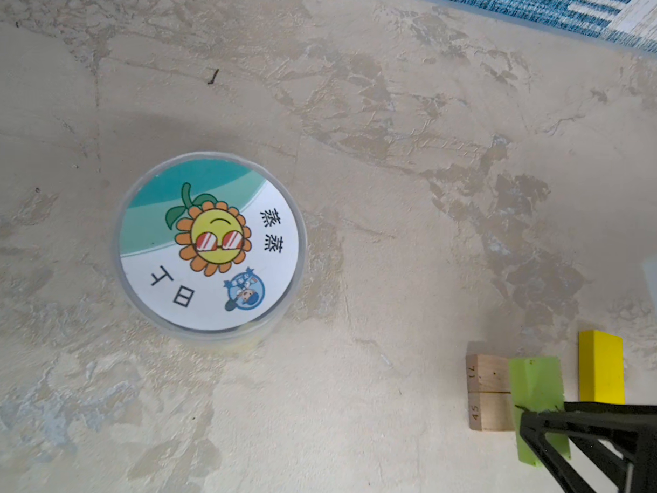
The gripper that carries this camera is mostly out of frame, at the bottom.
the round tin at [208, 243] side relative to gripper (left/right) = left
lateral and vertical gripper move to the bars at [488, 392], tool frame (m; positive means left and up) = (-0.103, -0.095)
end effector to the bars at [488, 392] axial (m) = 0.135
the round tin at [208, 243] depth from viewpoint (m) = 0.160
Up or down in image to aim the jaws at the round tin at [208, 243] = up
